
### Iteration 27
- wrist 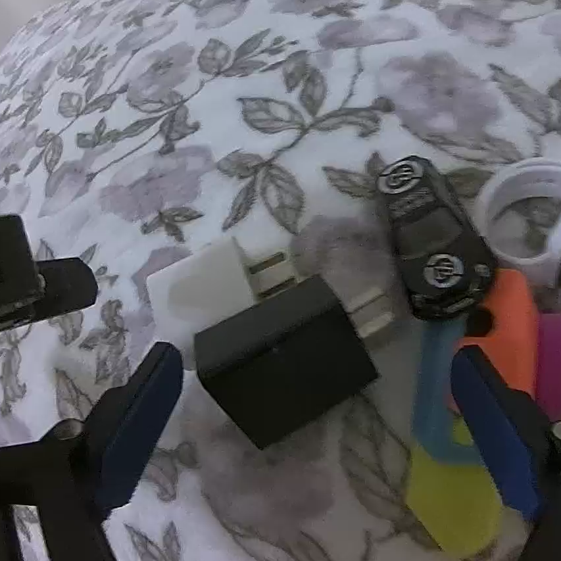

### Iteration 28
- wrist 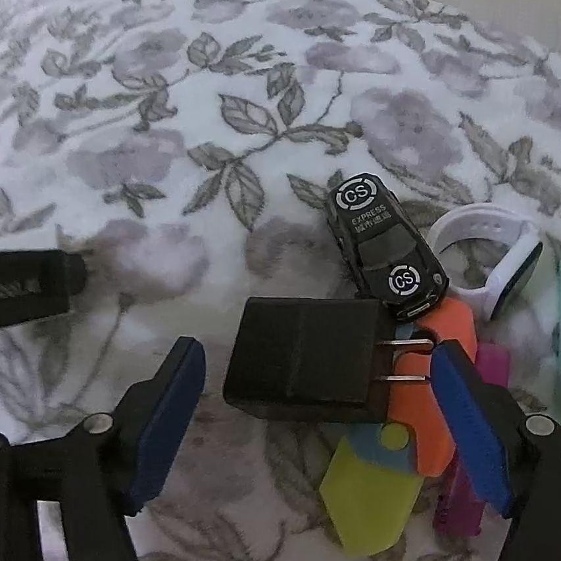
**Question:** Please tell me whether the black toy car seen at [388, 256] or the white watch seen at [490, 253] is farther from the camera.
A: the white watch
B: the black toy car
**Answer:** A

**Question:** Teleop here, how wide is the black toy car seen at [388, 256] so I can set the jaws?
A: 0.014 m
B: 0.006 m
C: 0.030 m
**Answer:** C

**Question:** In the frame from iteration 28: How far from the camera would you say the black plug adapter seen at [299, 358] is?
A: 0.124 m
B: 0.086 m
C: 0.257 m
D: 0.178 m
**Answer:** A

